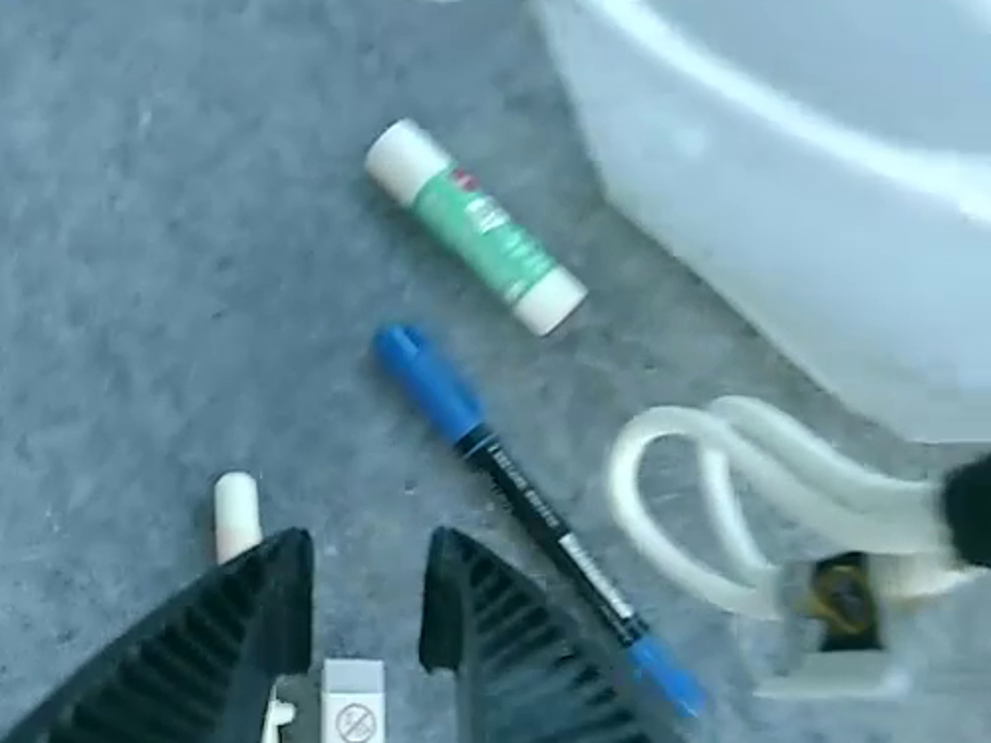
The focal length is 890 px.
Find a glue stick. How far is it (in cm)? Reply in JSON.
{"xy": [406, 163], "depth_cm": 28.2}
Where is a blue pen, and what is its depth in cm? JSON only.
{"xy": [437, 388], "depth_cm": 26.7}
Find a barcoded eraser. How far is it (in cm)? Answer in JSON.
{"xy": [352, 682], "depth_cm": 23.1}
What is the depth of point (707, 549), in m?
0.27
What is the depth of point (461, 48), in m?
0.32
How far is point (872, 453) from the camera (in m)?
0.29
